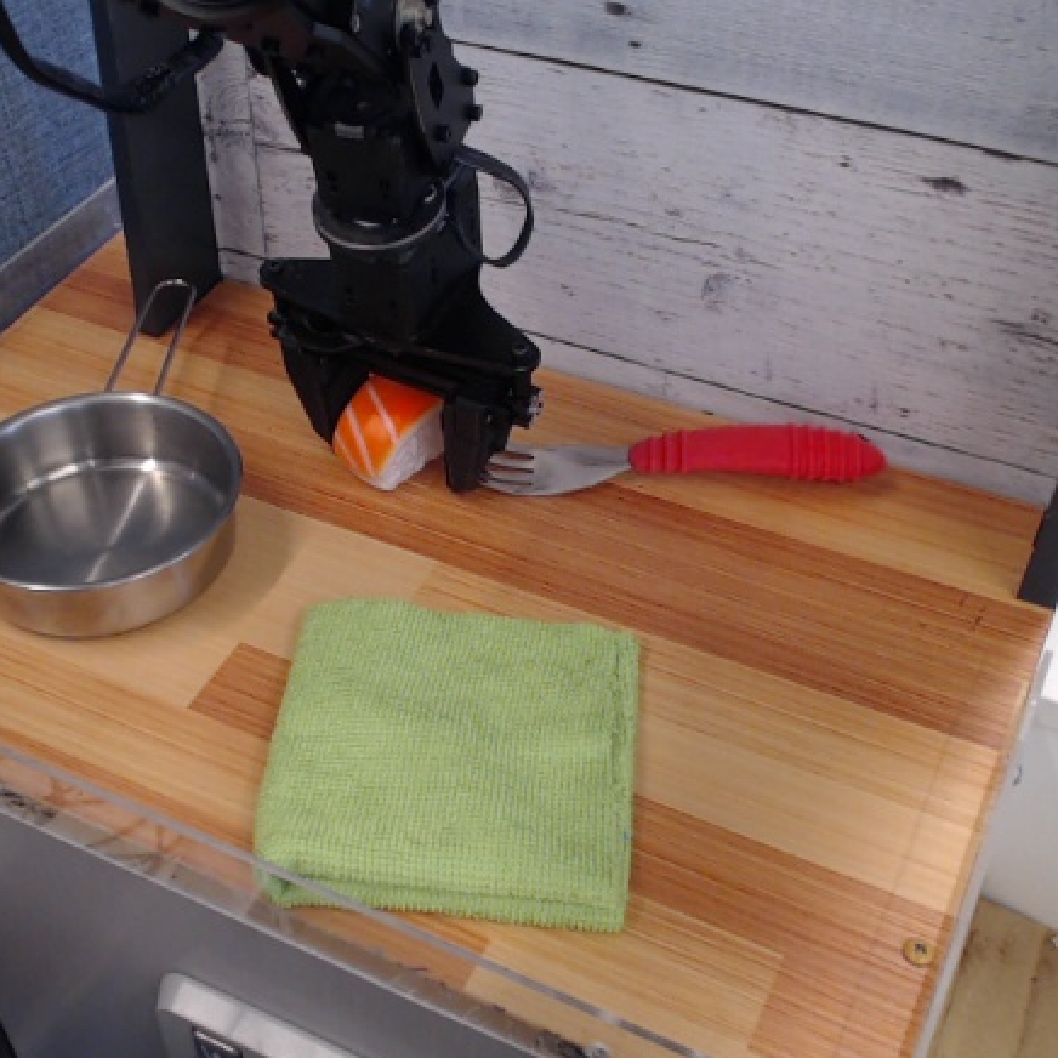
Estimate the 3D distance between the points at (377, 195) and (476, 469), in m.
0.107
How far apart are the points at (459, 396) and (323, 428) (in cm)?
7.2
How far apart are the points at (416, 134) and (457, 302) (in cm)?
7.0
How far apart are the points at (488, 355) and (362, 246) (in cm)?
5.6
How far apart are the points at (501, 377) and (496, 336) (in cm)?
1.4
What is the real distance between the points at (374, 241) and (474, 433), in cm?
7.7
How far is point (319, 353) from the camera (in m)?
0.496
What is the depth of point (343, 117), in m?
0.408
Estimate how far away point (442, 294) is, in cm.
47.1
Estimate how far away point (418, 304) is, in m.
0.458
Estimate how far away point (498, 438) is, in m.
0.513
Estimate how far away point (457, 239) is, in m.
0.465
